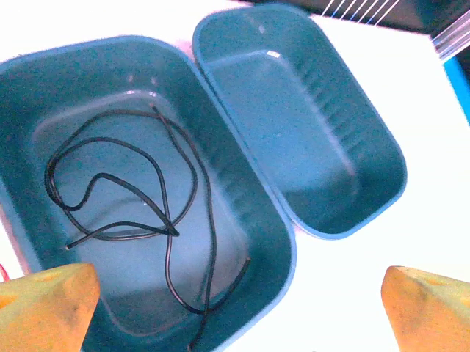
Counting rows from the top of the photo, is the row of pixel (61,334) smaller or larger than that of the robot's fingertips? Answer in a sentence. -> The row number is larger for pixel (61,334).
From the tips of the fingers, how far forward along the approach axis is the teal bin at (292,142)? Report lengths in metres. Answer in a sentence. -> Along where the gripper points, the separation between its tips and the teal bin at (292,142) is 0.247 m.
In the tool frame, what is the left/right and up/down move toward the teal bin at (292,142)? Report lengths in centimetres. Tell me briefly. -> Move the gripper 6.1 cm right and 4.4 cm down.
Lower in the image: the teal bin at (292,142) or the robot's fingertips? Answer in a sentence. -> The robot's fingertips are lower in the image.
